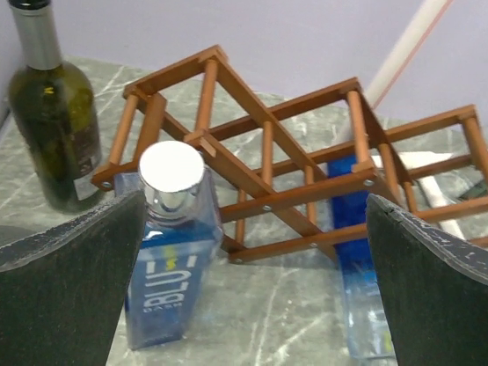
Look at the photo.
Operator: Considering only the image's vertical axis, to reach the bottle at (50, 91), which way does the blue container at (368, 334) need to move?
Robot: up
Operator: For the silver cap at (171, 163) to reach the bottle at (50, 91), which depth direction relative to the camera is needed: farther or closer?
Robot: farther
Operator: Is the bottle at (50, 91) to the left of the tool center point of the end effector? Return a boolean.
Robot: true
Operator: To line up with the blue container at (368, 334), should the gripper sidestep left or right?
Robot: right
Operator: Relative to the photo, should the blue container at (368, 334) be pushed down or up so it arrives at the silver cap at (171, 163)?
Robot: up
